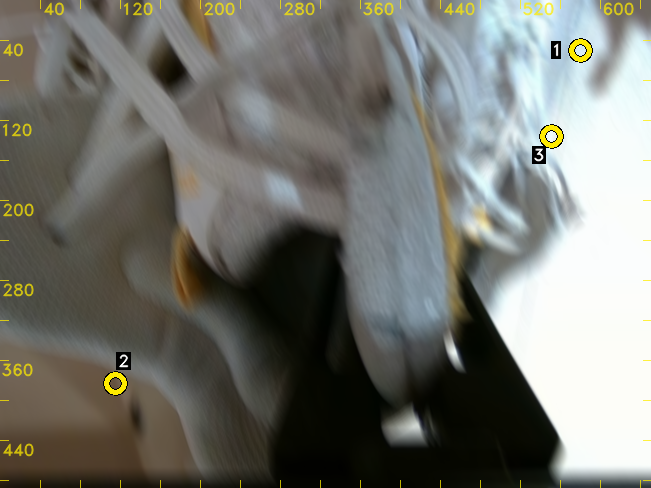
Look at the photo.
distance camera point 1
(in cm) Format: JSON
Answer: {"answer_cm": 29.6}
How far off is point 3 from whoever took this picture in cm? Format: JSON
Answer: {"answer_cm": 32.7}
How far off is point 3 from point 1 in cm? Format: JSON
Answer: {"answer_cm": 6.2}
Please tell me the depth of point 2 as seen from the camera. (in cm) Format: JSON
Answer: {"answer_cm": 44.0}
